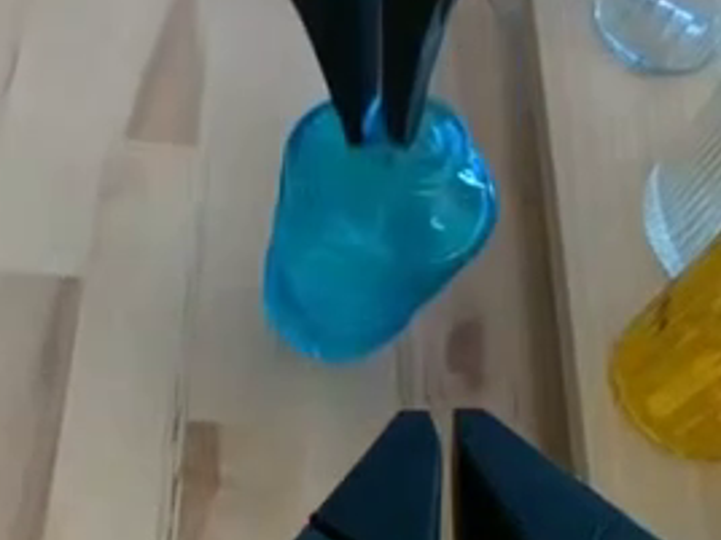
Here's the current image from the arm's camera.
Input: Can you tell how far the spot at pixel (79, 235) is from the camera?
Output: Around 35 cm.
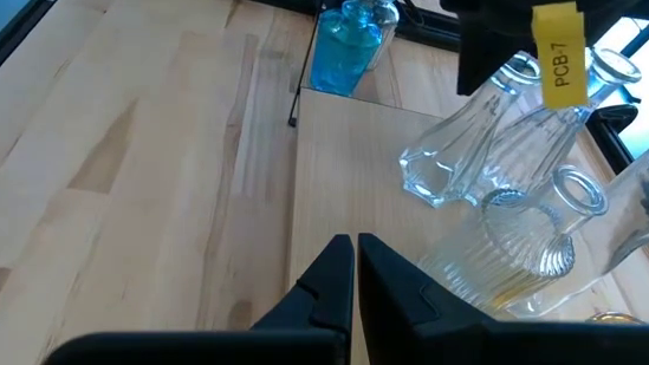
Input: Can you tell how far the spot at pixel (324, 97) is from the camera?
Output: Around 38 cm.
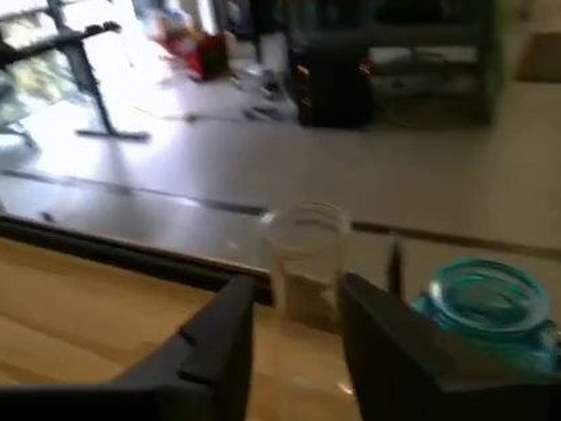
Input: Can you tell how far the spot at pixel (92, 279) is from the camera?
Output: Around 43 cm.
